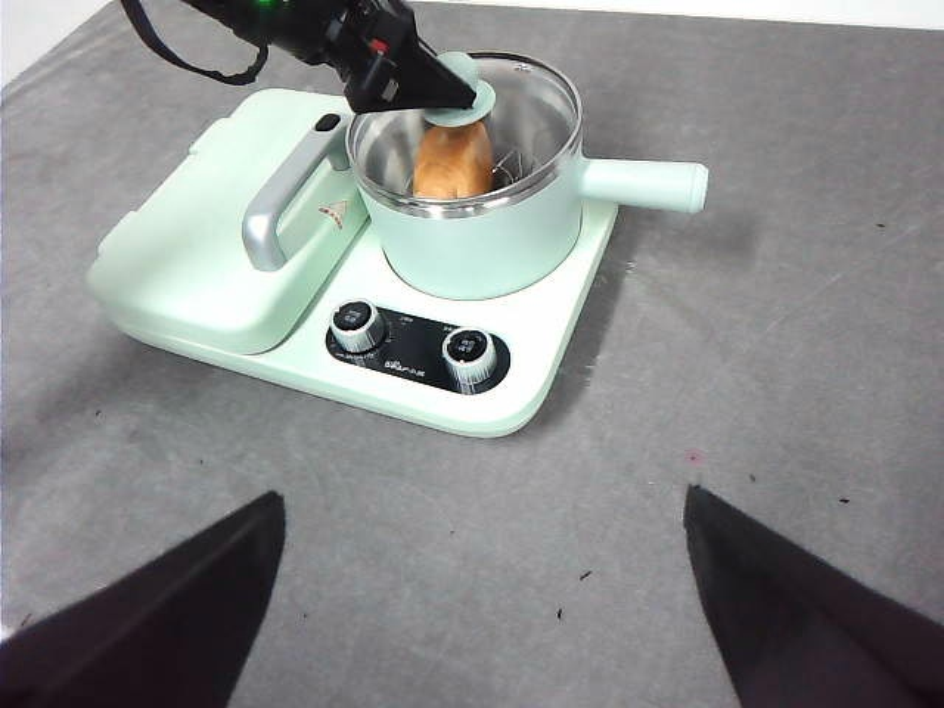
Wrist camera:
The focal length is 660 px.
alignment move for the curved silver handle at column 278, row 189?
14.2 cm left, 1.0 cm up
alignment move for the potato at column 455, row 160?
1.9 cm left, 3.2 cm up
How far ahead along the tool axis is the potato at column 455, row 160 from the TCP?
34.2 cm
Distance the end effector must still advance to draw even with the curved silver handle at column 278, row 189?
36.6 cm
